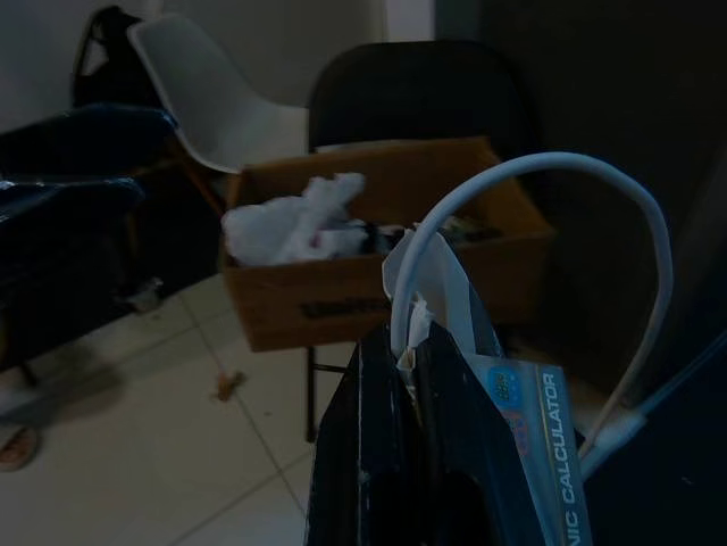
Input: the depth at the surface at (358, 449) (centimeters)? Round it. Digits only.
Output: 7
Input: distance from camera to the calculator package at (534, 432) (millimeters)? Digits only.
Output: 105
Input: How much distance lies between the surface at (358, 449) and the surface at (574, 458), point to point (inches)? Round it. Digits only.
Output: 3
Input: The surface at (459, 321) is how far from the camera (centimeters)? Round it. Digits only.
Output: 12
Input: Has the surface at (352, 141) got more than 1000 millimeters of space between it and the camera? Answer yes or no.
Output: No
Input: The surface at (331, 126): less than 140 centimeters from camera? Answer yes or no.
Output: Yes
